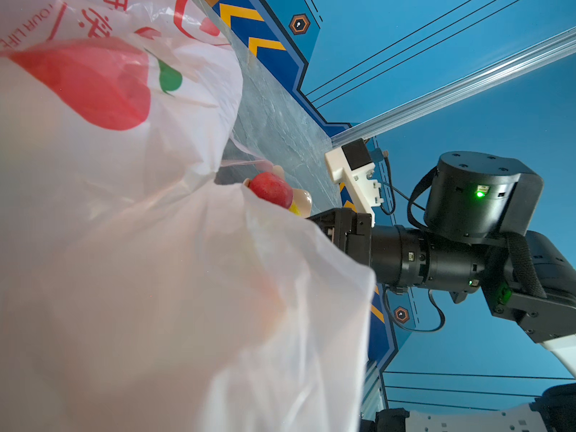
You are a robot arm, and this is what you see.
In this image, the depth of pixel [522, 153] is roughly 64.1 cm.
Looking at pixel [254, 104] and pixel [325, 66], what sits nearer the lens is pixel [254, 104].
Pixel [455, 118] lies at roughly 74.5 cm from the camera.
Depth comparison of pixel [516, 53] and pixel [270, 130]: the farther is pixel [516, 53].
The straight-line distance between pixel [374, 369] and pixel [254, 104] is 77.1 cm.
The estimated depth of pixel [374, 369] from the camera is 73.4 cm.
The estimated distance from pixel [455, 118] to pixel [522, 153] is 20.3 cm.
